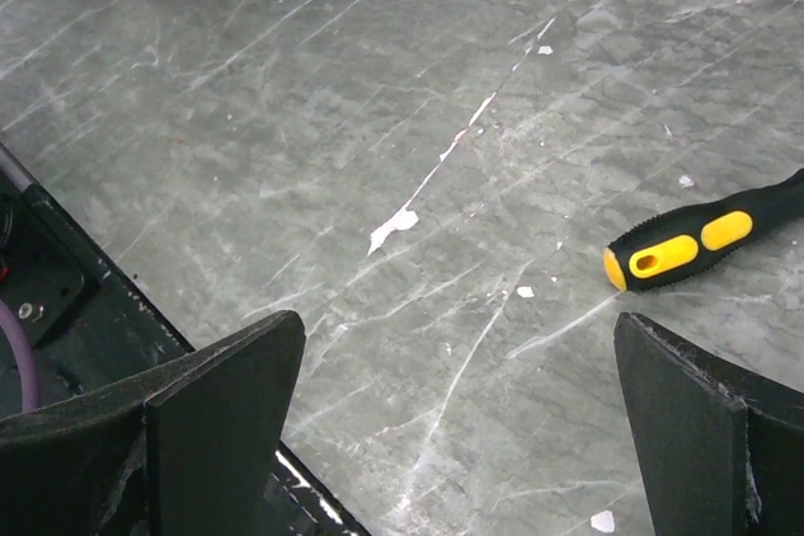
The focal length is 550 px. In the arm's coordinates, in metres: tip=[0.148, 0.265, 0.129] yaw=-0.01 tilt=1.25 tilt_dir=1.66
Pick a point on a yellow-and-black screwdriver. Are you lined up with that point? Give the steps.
Yellow-and-black screwdriver: pixel (685, 239)
Going straight down, the gripper lands at: (540, 383)
Gap right in the image ≈ 0.069 m
Gap up in the image ≈ 0.053 m
Image right, in the arm's axes = (cos(yaw), sin(yaw)) = (cos(-0.01), sin(-0.01)) = (1.000, -0.010)
Image up, in the arm's axes = (-sin(yaw), cos(yaw)) = (0.010, 1.000)
Move = gap right × image right + gap up × image up = 0.069 × (1.000, -0.010) + 0.053 × (0.010, 1.000) = (0.070, 0.052) m
New position = tip + move = (0.148, 0.265) + (0.070, 0.052) = (0.218, 0.317) m
Length of the move = √(0.070² + 0.052²) = 0.087 m
Lined up (within 0.02 m)? 0.087 ≥ 0.02, so no
